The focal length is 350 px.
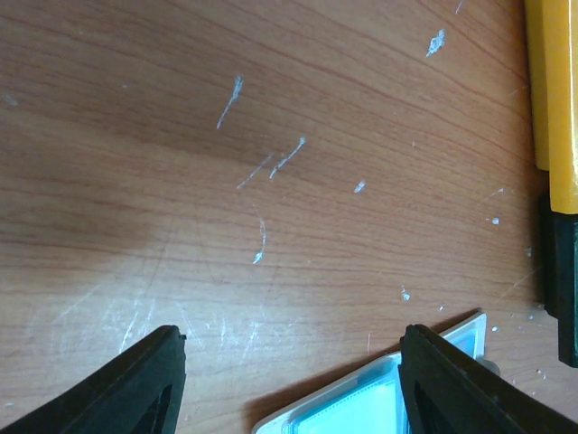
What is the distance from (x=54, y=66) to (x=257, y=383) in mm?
142

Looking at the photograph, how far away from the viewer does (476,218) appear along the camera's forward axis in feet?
0.644

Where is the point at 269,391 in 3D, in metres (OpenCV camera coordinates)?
(-0.008, 0.080, 0.163)

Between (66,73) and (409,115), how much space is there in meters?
0.132

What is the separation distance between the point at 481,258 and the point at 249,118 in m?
0.164

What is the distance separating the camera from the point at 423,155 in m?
0.167

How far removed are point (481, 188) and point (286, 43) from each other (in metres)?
0.134

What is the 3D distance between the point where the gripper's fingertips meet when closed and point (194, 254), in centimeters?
5.4

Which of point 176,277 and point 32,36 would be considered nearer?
point 32,36

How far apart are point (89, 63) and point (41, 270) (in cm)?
6.5

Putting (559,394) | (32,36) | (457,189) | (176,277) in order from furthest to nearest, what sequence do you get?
(559,394), (457,189), (176,277), (32,36)

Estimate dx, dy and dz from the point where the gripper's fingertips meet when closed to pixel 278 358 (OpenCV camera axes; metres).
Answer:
(-0.005, 0.029, 0.065)

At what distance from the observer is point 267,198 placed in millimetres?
138

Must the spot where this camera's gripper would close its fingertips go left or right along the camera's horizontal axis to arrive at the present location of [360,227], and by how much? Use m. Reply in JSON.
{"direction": "right", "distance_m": 0.033}

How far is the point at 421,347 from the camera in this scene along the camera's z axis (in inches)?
3.32

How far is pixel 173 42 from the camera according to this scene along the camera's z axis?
0.110 m

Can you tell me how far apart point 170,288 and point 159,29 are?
0.285ft

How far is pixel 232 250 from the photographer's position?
5.39 inches

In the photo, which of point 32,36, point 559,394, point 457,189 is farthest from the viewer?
point 559,394

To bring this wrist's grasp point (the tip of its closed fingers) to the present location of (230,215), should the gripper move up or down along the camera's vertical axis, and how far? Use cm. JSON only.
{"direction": "up", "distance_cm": 3.6}

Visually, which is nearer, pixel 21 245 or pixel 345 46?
pixel 21 245

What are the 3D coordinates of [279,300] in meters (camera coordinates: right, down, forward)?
(-0.003, 0.035, 0.152)

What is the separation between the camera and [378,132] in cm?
15.3

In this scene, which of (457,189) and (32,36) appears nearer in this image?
(32,36)

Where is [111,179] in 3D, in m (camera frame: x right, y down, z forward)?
(-0.056, -0.012, 0.112)

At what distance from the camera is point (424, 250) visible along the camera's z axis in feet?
0.606

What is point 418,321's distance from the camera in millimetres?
197
